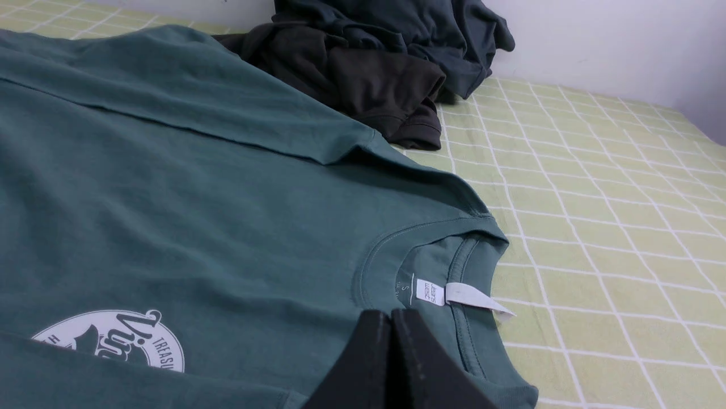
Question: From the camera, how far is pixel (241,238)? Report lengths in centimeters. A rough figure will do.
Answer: That's 36 centimeters.

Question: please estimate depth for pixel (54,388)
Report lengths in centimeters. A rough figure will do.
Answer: The camera is 25 centimeters from pixel (54,388).

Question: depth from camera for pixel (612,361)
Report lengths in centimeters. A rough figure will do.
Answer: Roughly 32 centimeters.

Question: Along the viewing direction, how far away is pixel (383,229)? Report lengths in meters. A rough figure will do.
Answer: Roughly 0.40 meters from the viewpoint.

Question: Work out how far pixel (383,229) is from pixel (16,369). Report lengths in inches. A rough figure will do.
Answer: 9 inches or so.

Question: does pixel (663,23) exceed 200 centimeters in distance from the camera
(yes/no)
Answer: no

